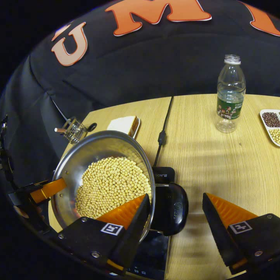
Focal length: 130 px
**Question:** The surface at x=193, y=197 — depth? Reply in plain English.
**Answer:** Close to 24.0 centimetres.

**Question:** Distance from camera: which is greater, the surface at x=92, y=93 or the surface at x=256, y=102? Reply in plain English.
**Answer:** The surface at x=92, y=93 is deeper.

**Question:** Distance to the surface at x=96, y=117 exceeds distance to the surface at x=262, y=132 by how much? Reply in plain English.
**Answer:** Looks like 47.4 centimetres.

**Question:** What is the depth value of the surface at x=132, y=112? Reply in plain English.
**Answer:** 56.9 centimetres or so.

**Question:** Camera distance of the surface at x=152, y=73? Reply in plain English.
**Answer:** 51.4 centimetres, roughly.

